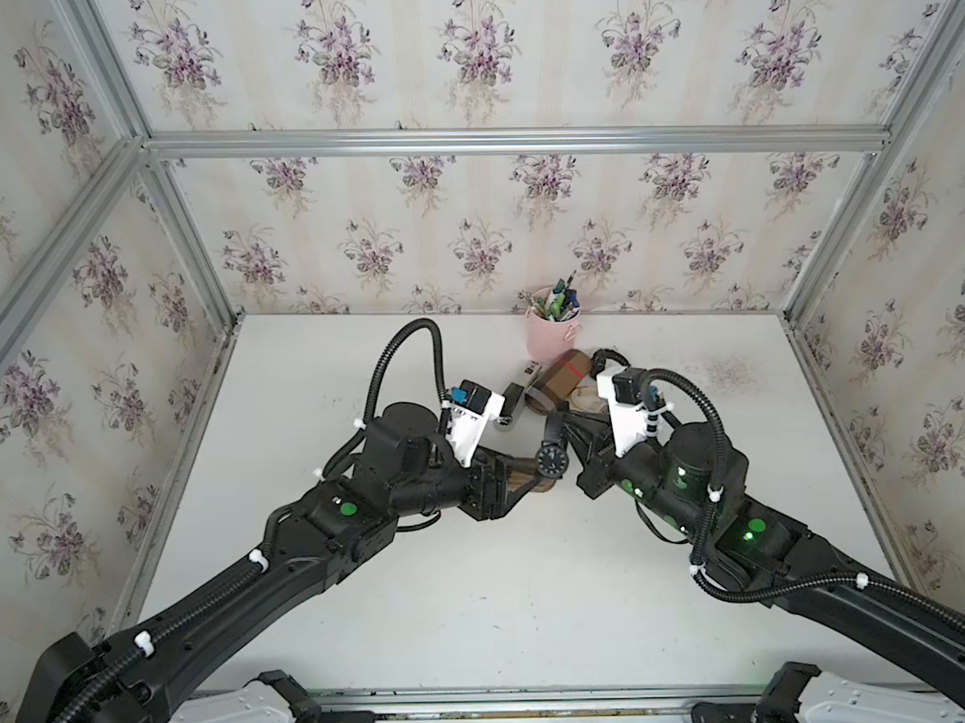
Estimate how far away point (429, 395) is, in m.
0.657
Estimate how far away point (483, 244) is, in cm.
114.3
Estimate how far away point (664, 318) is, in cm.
125.0
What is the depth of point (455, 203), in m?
1.075
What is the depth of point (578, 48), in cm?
89.2
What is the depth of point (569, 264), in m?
1.172
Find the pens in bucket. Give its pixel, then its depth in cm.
(562, 303), 107.0 cm
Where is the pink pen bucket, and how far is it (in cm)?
(548, 340), 108.7 cm
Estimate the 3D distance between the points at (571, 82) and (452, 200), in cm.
28.1
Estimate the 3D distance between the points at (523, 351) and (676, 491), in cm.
61.4
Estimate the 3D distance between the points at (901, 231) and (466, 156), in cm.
72.3
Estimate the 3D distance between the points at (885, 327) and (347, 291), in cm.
97.9
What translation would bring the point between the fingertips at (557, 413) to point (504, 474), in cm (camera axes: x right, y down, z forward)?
-6.4, 6.2, -6.6
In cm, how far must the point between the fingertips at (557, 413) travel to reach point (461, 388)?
12.3
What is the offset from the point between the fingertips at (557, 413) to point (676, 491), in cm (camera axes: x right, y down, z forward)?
9.8, 6.5, -14.7
